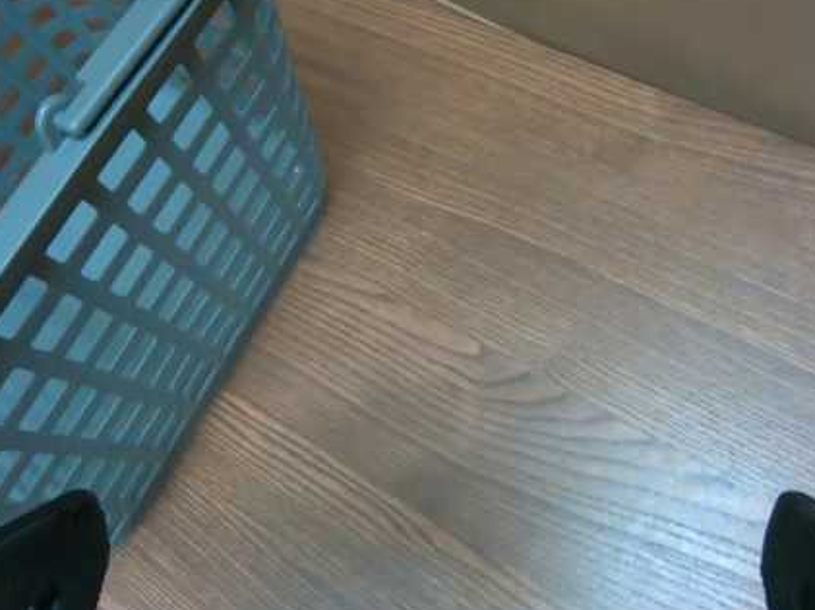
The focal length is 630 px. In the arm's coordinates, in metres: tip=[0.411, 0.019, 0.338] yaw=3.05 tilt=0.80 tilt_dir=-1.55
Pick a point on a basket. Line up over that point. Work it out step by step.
Basket: pixel (62, 169)
Going straight down, the gripper lands at: (475, 529)
Gap right in the image ≈ -0.137 m
Gap up in the image ≈ 0.118 m
Image right, in the arm's axes = (cos(yaw), sin(yaw)) = (cos(3.05), sin(3.05)) = (-0.996, 0.091)
Image up, in the arm's axes = (-sin(yaw), cos(yaw)) = (-0.091, -0.996)
Move = gap right * image right + gap up * image up = -0.137 * (-0.996, 0.091) + 0.118 * (-0.091, -0.996) = (0.126, -0.130) m
New position = tip + move = (0.411, 0.019) + (0.126, -0.130) = (0.537, -0.111) m
Length of the move = sqrt(0.126^2 + (-0.130)^2) = 0.181 m
Lined up to begin with (within 0.02 m)? 0.181 >= 0.02, so no
